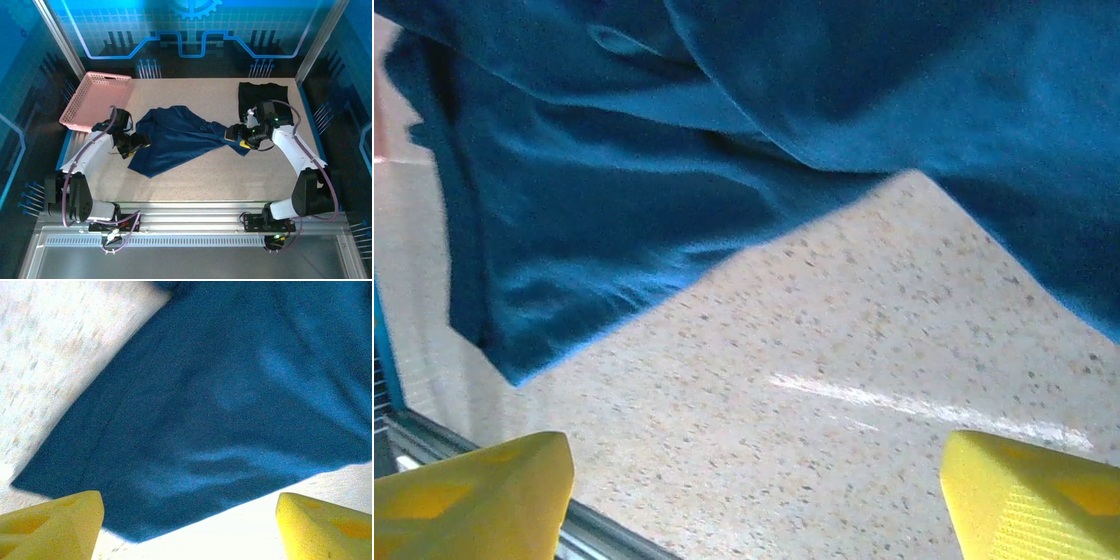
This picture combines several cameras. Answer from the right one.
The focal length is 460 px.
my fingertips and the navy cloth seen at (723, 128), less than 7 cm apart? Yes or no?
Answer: no
